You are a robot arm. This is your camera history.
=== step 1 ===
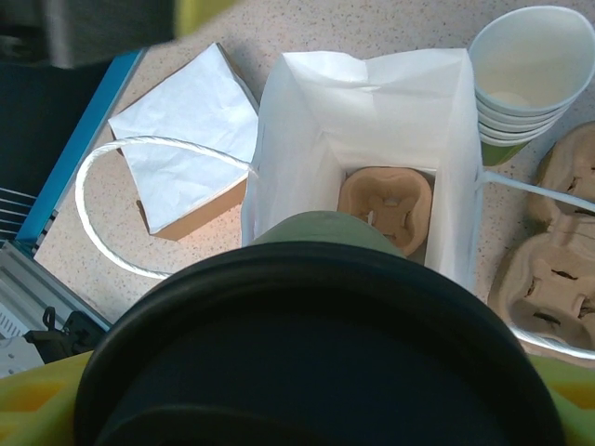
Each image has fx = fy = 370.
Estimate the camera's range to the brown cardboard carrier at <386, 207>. about 44.6 centimeters
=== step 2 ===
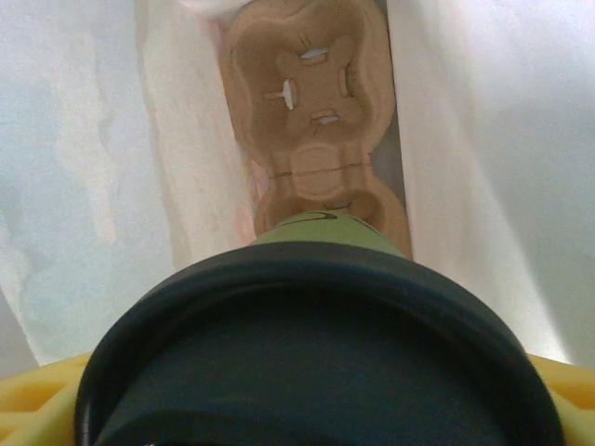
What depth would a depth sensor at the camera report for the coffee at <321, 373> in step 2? about 5.2 centimeters
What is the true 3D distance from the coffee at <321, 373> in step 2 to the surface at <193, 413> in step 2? about 1.8 centimeters
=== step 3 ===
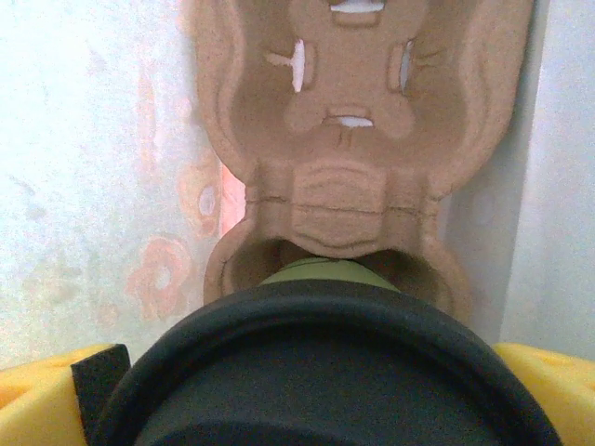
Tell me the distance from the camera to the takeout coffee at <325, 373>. about 5.7 centimeters
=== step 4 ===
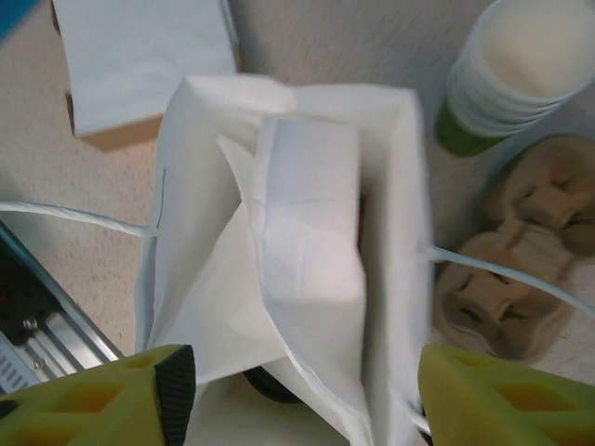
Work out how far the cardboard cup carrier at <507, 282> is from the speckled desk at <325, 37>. about 35.6 centimeters
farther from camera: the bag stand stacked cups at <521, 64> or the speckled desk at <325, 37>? the speckled desk
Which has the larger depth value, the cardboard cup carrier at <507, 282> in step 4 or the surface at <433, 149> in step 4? the surface at <433, 149> in step 4
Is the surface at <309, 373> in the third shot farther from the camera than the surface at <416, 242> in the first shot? no
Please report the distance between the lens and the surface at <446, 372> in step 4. about 7.6 centimeters
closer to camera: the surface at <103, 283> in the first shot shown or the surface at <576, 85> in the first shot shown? the surface at <576, 85> in the first shot shown
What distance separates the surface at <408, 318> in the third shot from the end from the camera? about 6.3 centimeters
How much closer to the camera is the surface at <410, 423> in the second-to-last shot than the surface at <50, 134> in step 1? 58.2 centimeters
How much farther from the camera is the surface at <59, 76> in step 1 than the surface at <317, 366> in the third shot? 54.5 centimeters
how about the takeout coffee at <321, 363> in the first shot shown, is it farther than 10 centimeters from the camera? no
